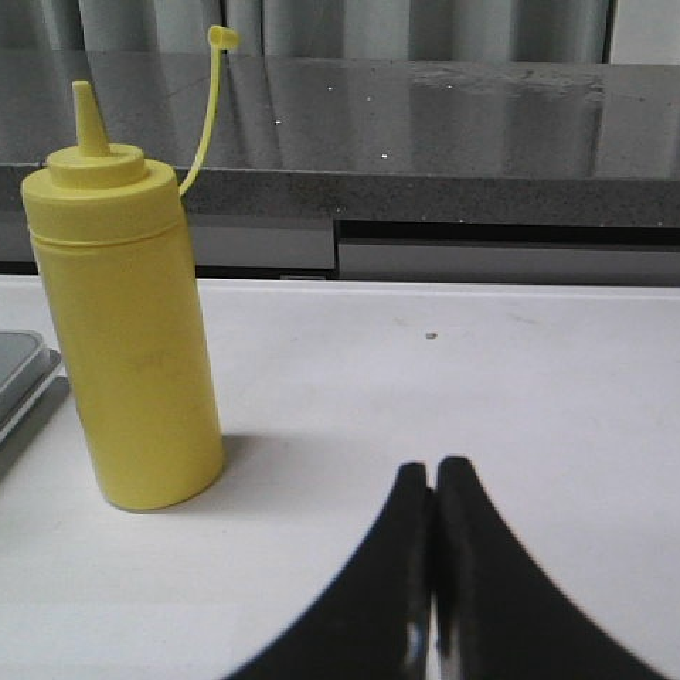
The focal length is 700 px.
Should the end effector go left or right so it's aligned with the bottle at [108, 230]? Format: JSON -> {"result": "left"}
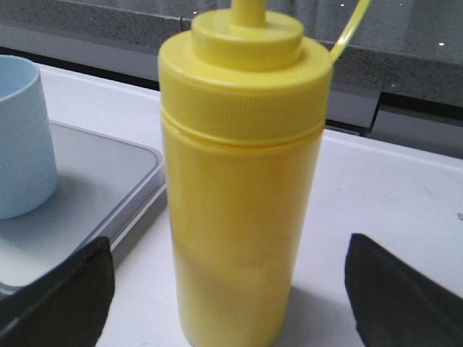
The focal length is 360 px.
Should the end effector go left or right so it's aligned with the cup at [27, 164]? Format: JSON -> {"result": "left"}
